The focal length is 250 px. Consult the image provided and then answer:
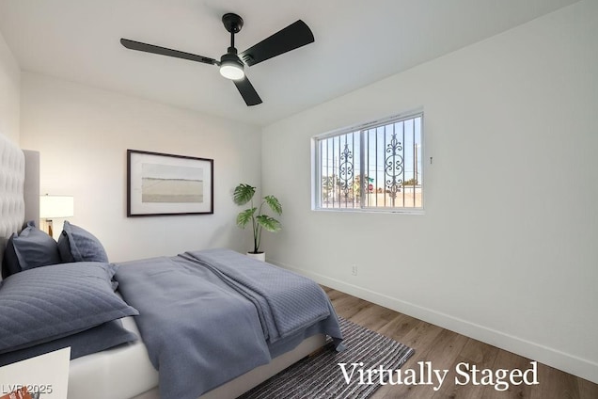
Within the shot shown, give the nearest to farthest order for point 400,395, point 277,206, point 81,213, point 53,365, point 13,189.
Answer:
1. point 53,365
2. point 400,395
3. point 13,189
4. point 81,213
5. point 277,206

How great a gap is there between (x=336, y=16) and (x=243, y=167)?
2.77m

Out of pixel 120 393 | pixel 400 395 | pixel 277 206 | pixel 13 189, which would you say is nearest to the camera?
pixel 120 393

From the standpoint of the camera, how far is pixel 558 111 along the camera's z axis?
5.60ft

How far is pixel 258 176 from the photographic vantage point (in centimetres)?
437

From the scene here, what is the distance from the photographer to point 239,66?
182 cm

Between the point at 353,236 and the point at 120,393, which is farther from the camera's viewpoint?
the point at 353,236

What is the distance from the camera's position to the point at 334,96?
3.10m

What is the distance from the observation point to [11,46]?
214 centimetres

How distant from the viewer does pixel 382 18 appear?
1.80 metres

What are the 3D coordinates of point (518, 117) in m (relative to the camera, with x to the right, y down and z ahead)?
(1.64, -0.61, 1.86)

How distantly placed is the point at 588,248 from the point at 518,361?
907 mm

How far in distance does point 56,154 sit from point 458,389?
4.11 meters

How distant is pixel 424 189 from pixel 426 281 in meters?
0.87

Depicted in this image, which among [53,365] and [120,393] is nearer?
[53,365]

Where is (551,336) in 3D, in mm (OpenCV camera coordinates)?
(1754, 950, 1739)

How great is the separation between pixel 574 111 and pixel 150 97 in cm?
405

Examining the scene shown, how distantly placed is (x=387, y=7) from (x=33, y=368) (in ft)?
8.30

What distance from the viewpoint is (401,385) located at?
1.58 metres

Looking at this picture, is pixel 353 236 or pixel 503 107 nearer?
pixel 503 107

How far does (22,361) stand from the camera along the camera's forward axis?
33.6 inches

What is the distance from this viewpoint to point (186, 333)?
45.8 inches

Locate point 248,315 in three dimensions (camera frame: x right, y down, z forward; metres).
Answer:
(-0.28, 0.64, 1.38)
